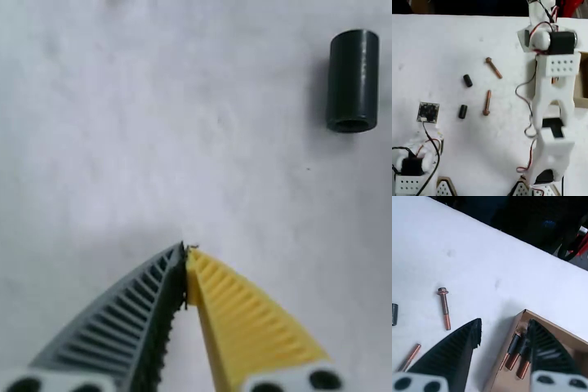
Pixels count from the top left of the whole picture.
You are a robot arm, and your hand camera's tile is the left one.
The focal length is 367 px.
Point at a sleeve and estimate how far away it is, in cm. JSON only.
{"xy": [353, 81], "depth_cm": 13.2}
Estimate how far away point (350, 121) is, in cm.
14.2
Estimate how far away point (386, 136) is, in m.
0.144
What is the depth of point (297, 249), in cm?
14.0
